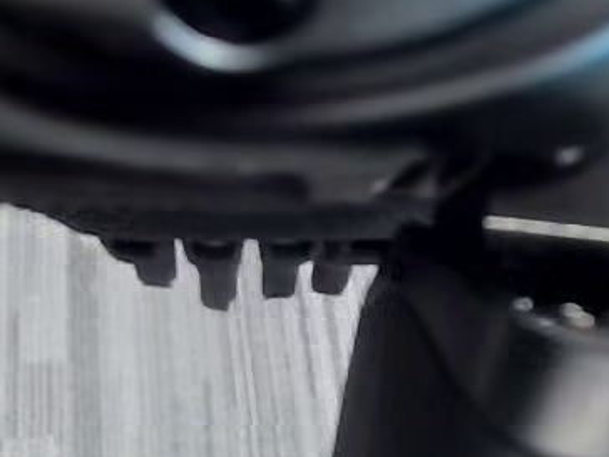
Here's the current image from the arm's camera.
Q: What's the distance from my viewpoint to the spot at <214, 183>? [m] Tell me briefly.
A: From the viewpoint of this photo, the spot at <214, 183> is 0.051 m away.
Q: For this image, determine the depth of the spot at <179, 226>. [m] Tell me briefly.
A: Looking through the camera, the spot at <179, 226> is about 0.061 m away.
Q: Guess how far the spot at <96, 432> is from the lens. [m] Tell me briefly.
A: In camera coordinates, the spot at <96, 432> has a depth of 0.493 m.
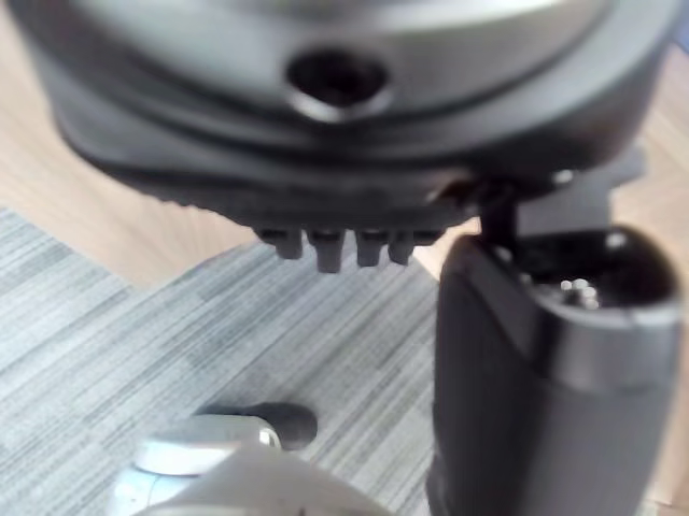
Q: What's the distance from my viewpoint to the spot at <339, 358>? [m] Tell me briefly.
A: From the viewpoint of this photo, the spot at <339, 358> is 0.566 m away.
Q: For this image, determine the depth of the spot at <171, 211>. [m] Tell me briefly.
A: Looking through the camera, the spot at <171, 211> is about 0.374 m away.
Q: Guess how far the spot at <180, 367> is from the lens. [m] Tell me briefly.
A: In camera coordinates, the spot at <180, 367> has a depth of 0.511 m.
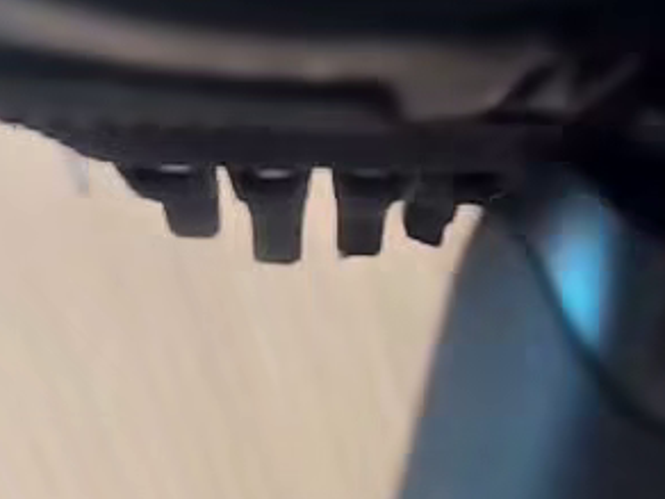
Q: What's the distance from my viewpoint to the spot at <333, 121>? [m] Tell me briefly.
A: From the viewpoint of this photo, the spot at <333, 121> is 0.064 m away.
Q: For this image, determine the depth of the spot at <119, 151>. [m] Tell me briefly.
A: Looking through the camera, the spot at <119, 151> is about 0.079 m away.
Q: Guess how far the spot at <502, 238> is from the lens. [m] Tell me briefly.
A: In camera coordinates, the spot at <502, 238> has a depth of 0.061 m.
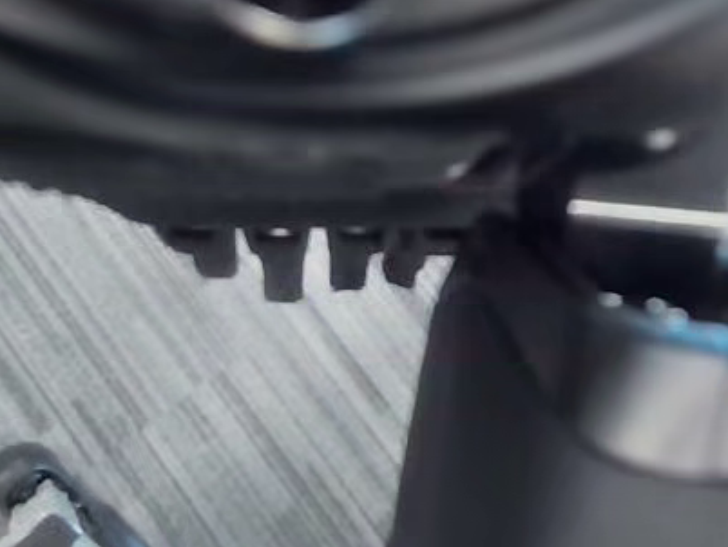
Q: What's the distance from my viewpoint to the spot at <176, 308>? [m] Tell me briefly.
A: From the viewpoint of this photo, the spot at <176, 308> is 0.570 m away.
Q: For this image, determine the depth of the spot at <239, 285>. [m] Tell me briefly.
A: Looking through the camera, the spot at <239, 285> is about 0.607 m away.
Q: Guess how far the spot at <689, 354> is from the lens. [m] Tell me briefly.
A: In camera coordinates, the spot at <689, 354> has a depth of 0.042 m.
